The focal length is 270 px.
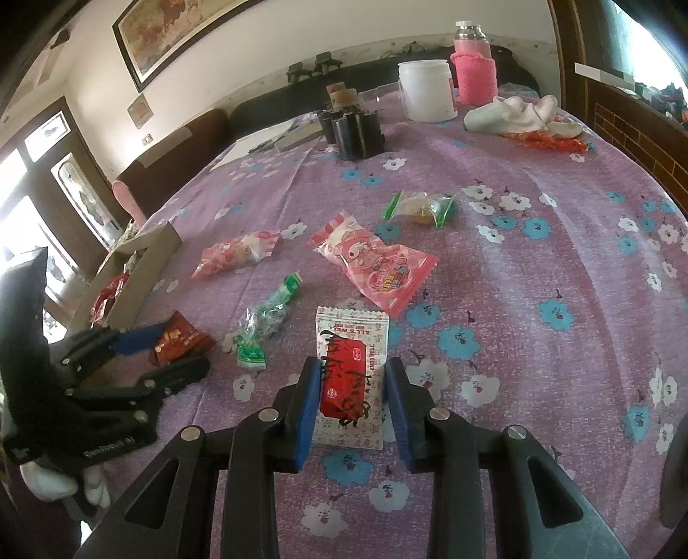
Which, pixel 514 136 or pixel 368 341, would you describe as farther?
pixel 514 136

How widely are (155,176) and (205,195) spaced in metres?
1.132

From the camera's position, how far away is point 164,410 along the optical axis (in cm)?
14.6

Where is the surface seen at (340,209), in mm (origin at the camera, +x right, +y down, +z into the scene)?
(-10, -79, 233)

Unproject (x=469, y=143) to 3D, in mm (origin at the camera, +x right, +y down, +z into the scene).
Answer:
(133, -170, 239)

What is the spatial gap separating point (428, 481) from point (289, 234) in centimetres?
21.4

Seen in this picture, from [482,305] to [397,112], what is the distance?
39.8cm

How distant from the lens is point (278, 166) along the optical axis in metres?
0.363

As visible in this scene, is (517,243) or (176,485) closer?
(176,485)

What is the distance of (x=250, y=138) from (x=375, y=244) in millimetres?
643

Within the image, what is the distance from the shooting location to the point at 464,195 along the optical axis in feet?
0.646

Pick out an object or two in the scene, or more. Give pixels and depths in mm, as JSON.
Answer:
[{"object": "dark sofa", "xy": [172, 151], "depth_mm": 1108}]

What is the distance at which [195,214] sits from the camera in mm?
355

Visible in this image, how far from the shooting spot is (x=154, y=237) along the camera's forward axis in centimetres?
30.2

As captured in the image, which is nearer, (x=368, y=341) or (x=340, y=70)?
(x=368, y=341)

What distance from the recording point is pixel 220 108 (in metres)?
1.422

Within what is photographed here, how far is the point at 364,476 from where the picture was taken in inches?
3.87

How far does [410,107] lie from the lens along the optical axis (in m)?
0.333
